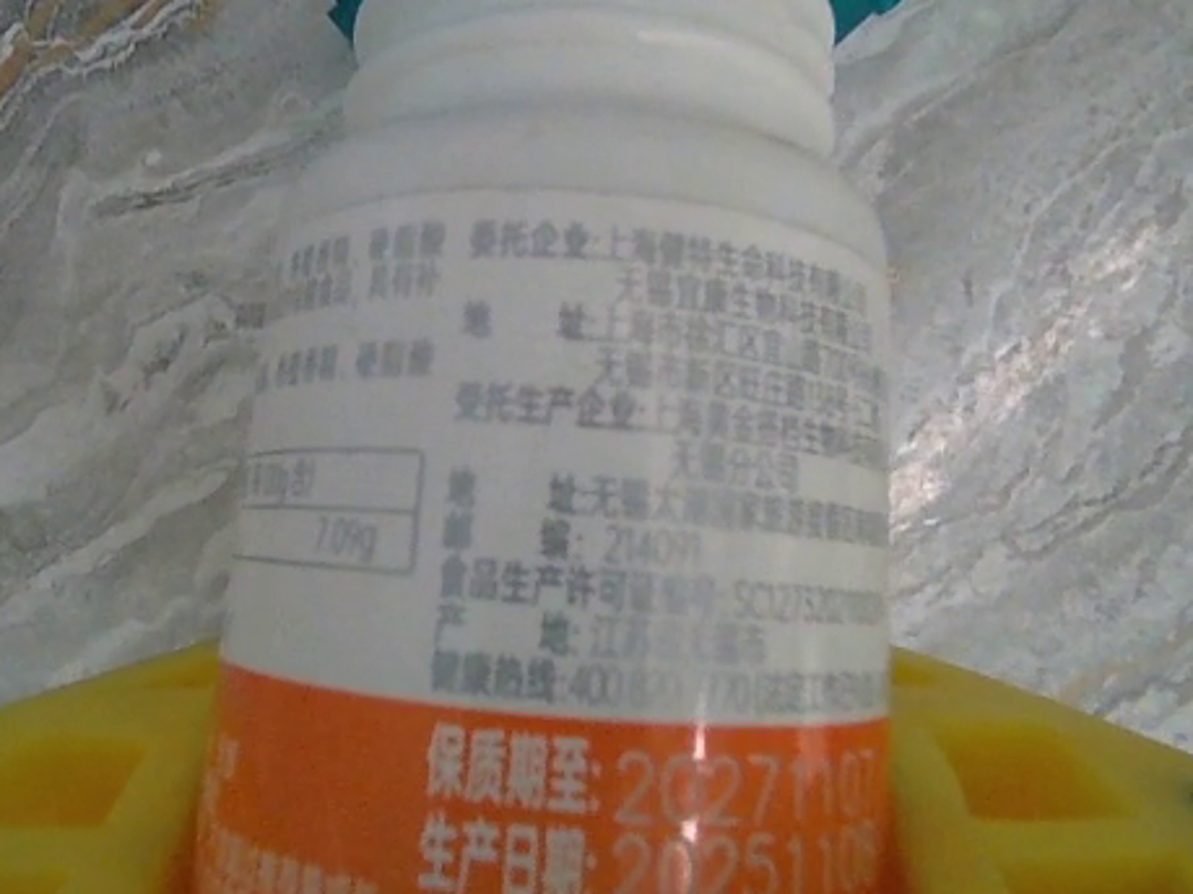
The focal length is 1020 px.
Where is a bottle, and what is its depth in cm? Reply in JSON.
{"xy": [557, 601], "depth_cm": 5.3}
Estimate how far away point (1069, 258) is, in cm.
12.4
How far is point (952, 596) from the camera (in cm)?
12.6
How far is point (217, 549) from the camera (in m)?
0.12
